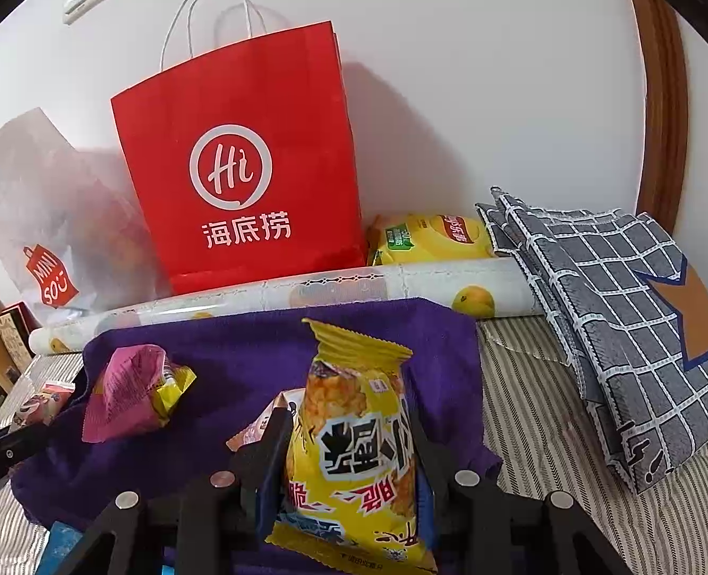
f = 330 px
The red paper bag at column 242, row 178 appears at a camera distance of 10.9 in.
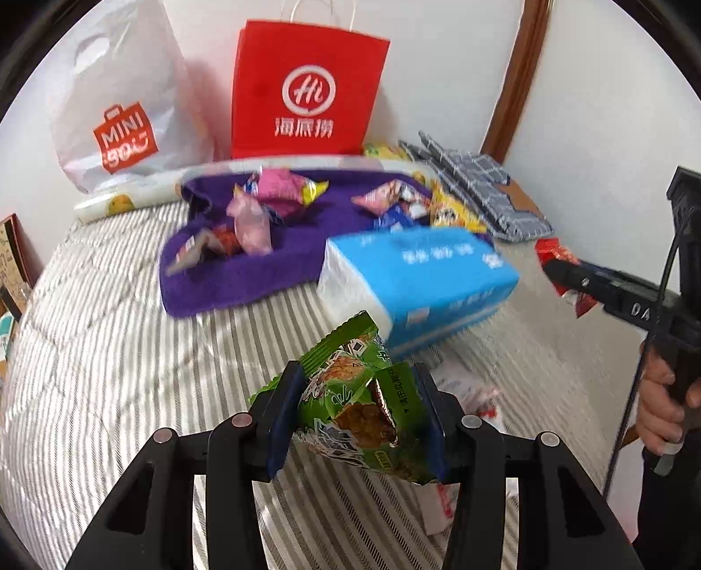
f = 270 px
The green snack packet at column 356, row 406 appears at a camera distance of 3.0 in.
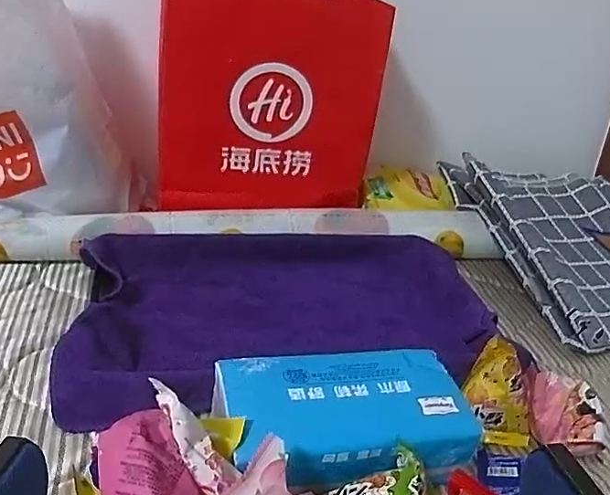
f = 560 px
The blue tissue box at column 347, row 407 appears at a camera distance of 12.8 in.
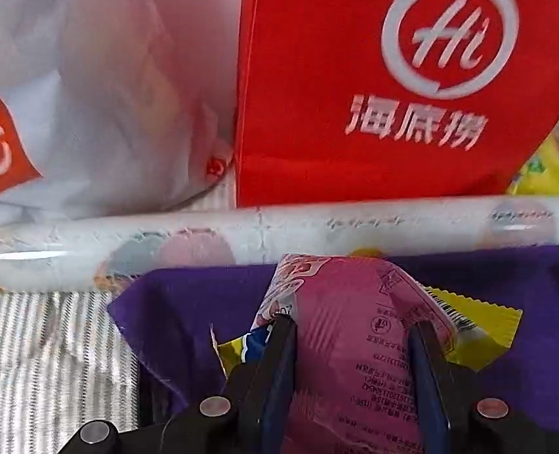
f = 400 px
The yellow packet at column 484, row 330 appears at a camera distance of 4.7 in.
